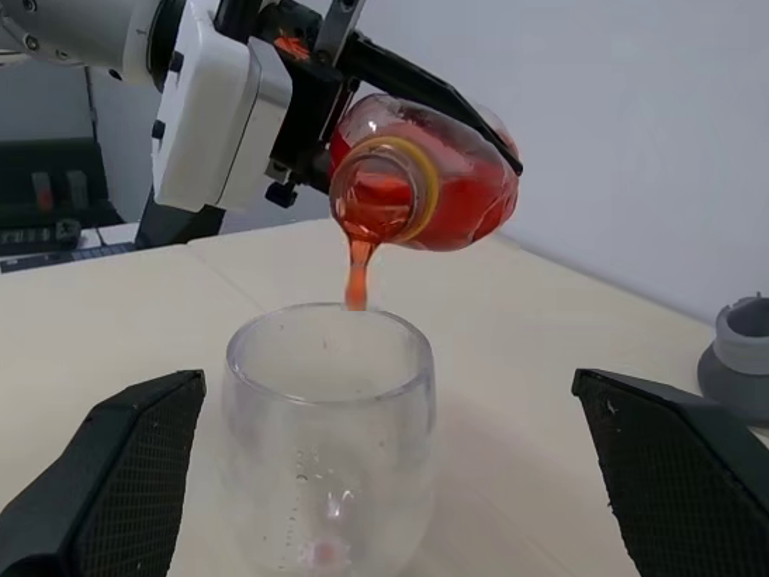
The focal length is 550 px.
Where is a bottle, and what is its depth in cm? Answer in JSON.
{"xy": [419, 182], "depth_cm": 17.8}
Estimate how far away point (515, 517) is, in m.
0.336
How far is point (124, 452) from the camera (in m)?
0.068
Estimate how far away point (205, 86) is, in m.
0.139
